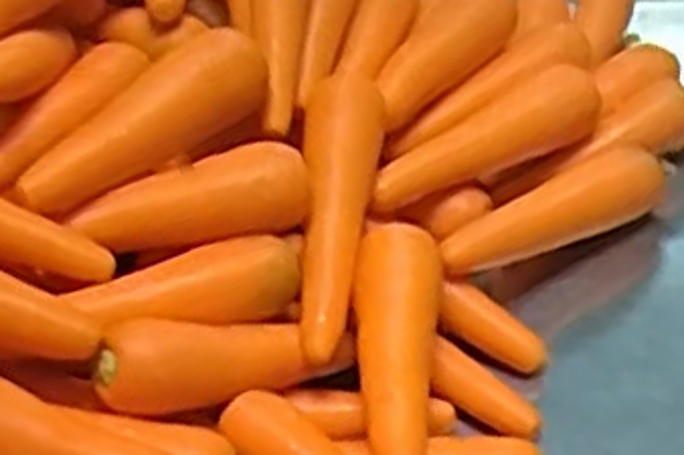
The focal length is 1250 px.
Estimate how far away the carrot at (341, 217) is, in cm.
75.2
